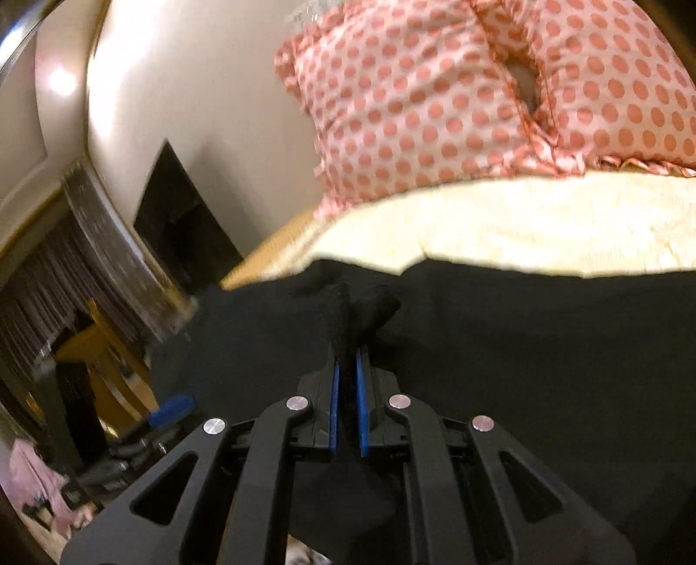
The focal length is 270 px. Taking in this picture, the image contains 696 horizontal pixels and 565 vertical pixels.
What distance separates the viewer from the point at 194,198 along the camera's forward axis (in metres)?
0.802

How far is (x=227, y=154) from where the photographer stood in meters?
0.824

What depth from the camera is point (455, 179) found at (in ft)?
1.254

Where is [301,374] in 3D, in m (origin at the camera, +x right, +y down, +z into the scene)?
(-0.038, 0.076, 0.212)

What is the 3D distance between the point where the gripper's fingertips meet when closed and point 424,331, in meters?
0.075

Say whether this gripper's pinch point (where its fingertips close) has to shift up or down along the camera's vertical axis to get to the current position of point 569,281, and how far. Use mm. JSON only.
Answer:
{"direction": "up", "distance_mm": 38}

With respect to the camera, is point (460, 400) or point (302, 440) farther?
point (460, 400)

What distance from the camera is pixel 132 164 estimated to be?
126.8cm

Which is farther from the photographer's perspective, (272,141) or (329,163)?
(272,141)

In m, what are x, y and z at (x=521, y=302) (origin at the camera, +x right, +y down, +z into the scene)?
(0.120, 0.013, 0.157)

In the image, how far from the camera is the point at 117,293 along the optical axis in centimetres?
231.7

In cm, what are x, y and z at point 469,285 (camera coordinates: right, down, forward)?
(9.6, 0.2, 19.7)

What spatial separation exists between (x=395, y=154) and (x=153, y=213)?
4.215 ft

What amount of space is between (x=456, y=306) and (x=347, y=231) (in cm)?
28.6

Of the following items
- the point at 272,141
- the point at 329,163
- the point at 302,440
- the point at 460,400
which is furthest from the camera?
the point at 272,141

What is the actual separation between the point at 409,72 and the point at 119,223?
3.323 metres

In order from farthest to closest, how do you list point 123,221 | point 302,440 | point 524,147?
1. point 123,221
2. point 524,147
3. point 302,440

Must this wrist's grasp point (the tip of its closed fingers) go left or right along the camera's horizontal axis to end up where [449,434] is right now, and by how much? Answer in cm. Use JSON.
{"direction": "right", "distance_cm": 3.1}

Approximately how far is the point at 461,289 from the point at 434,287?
0.024 meters

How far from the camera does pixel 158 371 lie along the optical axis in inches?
12.59

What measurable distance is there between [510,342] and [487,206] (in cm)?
20.7

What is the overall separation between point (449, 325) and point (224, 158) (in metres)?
0.983

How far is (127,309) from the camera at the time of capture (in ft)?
8.160

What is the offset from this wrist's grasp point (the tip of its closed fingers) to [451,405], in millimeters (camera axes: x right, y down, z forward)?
(58, 33, 4)

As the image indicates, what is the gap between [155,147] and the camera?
39.86 inches

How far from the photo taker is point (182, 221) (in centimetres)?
96.1

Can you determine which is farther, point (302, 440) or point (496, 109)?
point (496, 109)
